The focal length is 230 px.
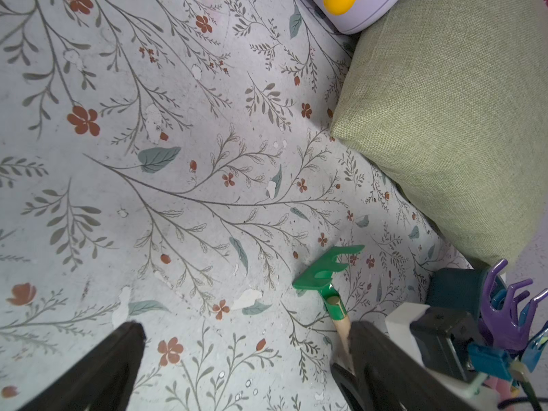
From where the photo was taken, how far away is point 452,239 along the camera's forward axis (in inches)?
14.56

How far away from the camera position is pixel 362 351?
0.087 m

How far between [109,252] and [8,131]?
3.42 inches

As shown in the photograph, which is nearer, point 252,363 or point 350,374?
point 252,363

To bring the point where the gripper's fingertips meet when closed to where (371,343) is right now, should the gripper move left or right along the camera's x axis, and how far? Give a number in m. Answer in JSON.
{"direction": "right", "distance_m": 0.041}

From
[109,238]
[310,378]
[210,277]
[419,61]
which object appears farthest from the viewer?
[310,378]

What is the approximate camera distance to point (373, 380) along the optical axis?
3.32 inches

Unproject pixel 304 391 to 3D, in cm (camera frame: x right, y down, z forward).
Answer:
(3.0, 17.5, 23.6)

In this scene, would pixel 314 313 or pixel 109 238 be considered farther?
pixel 314 313

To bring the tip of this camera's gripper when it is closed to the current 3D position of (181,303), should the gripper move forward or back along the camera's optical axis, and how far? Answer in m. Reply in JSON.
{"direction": "forward", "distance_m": 0.075}

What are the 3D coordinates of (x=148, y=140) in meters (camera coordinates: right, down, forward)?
(-0.094, -0.045, 0.162)

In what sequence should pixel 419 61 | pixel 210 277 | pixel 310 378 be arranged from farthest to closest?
pixel 310 378, pixel 419 61, pixel 210 277

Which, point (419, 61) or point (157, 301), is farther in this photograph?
point (419, 61)

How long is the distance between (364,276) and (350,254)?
0.118 ft

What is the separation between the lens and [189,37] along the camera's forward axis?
184 mm

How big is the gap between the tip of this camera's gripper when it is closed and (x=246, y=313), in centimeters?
11.6

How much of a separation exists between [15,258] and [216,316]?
0.440ft

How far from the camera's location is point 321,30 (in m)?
0.280

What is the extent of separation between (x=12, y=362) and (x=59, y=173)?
4.07 inches

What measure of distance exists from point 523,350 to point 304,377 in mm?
311

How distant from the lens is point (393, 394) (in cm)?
7.0

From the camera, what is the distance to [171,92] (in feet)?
0.570

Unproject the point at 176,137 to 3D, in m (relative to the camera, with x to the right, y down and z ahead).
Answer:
(-0.077, -0.050, 0.174)

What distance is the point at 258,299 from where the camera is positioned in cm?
21.1

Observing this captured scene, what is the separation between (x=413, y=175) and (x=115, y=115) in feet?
0.906

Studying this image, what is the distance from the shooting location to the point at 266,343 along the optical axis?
21.3 cm

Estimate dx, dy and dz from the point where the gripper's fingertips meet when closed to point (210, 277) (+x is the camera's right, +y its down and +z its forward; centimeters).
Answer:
(-4.3, 0.6, 9.0)
